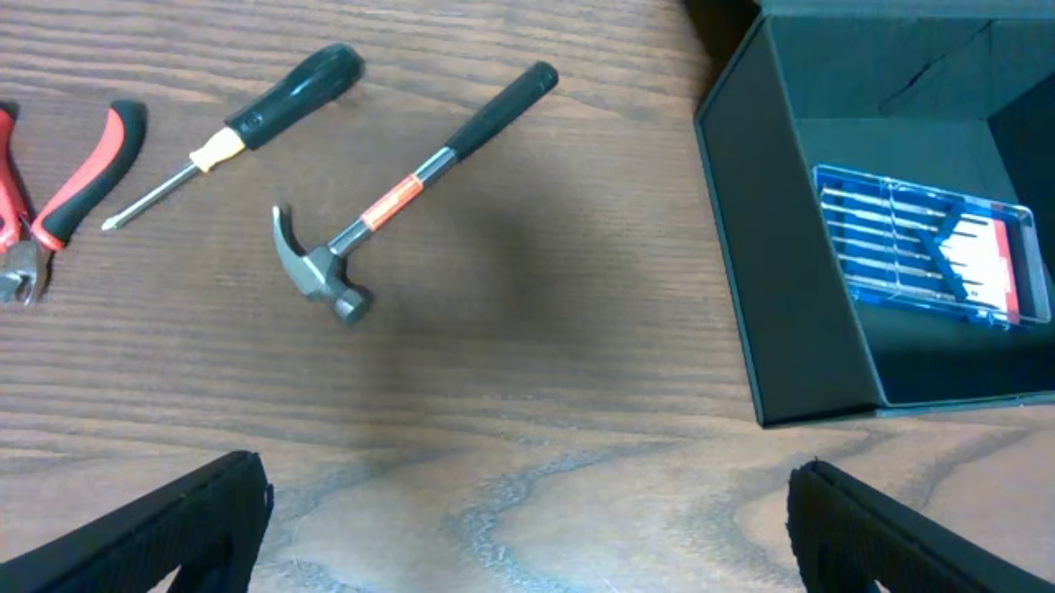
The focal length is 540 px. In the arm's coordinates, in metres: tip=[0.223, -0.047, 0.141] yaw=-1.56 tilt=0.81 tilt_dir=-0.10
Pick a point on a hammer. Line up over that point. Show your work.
Hammer: pixel (317, 270)
Spot straight below the gripper: (486, 487)
Offset right in the picture ≈ -0.082 m
Offset up in the picture ≈ 0.093 m
Picture right, in the arm's axes = (cos(yaw), sin(yaw)) = (cos(-1.56), sin(-1.56)) = (0.011, -1.000)
Picture up, in the arm's axes = (-sin(yaw), cos(yaw)) = (1.000, 0.011)
Move = offset right × picture right + offset up × picture up = -0.082 × (0.011, -1.000) + 0.093 × (1.000, 0.011) = (0.092, 0.083) m
Goal = tip + move = (0.223, -0.047) + (0.092, 0.083) = (0.315, 0.036) m
Length of the move = √(0.092² + 0.083²) = 0.124 m
Lined up before the move (within 0.02 m)? 0.124 ≥ 0.02, so no
